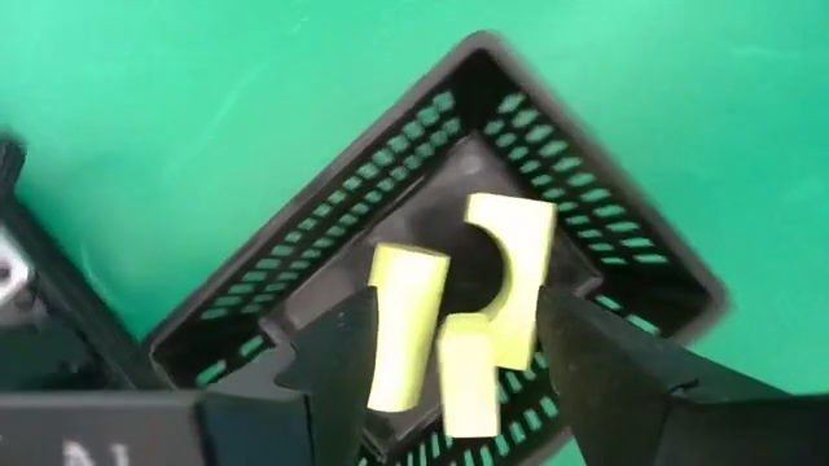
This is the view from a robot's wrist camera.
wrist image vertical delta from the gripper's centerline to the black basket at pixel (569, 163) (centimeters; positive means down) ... -3
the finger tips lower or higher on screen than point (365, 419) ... higher
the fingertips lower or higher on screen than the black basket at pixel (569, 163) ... lower
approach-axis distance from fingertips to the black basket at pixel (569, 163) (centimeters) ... 4
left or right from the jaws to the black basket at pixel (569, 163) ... right
